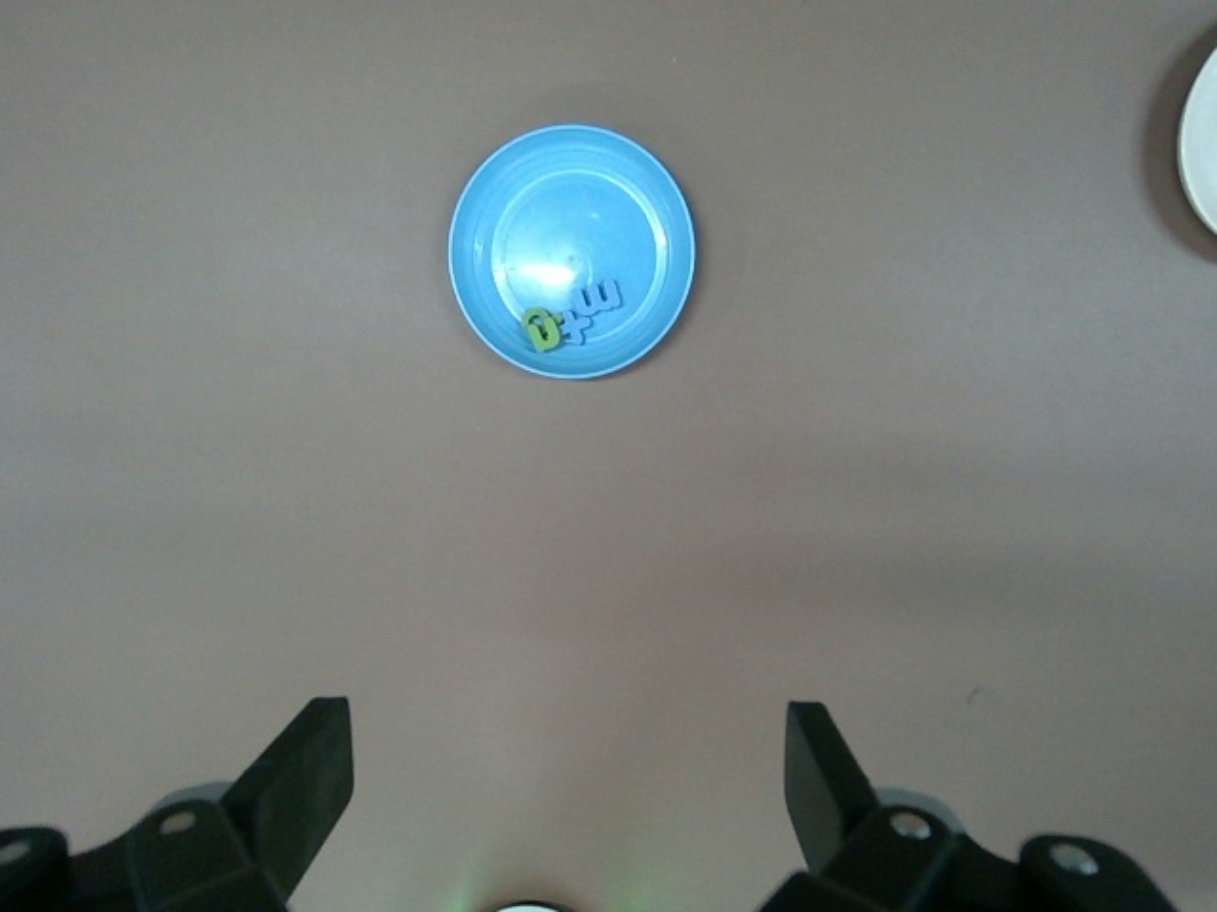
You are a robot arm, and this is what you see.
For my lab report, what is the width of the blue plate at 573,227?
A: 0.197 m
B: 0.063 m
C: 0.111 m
A

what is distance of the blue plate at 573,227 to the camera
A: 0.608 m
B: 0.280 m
A

